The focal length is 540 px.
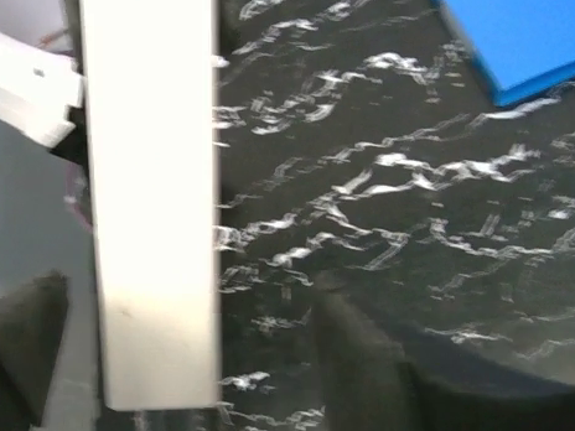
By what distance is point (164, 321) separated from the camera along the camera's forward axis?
0.392ft

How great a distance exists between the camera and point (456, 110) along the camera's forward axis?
470 millimetres

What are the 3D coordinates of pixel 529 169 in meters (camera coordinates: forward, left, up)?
(0.429, -0.179, 0.035)

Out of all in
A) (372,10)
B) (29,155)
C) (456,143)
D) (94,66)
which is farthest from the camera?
(29,155)

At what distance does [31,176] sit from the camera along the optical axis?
0.638 m

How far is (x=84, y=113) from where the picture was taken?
426 millimetres

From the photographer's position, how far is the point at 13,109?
40.1 cm

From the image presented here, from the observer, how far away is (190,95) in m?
0.116

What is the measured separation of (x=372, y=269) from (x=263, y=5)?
0.339 meters

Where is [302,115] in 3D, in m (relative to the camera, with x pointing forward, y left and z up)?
(0.524, -0.013, 0.096)

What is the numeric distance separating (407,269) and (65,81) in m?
0.311

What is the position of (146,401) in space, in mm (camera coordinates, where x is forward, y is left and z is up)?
(121, 33, -43)

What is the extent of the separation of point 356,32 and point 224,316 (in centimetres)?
30.3

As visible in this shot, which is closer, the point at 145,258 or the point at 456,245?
the point at 145,258

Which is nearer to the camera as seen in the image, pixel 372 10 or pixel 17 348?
pixel 17 348

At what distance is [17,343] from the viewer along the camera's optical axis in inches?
3.34

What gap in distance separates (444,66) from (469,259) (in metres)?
0.179

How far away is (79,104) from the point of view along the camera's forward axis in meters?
0.422

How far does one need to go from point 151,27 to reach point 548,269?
1.181 feet

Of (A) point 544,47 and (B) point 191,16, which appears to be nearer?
(B) point 191,16

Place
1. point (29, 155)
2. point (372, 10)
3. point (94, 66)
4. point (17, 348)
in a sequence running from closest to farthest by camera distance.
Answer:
point (17, 348) → point (94, 66) → point (372, 10) → point (29, 155)

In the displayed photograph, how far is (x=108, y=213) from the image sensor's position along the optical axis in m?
0.115

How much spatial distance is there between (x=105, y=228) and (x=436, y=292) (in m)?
0.340
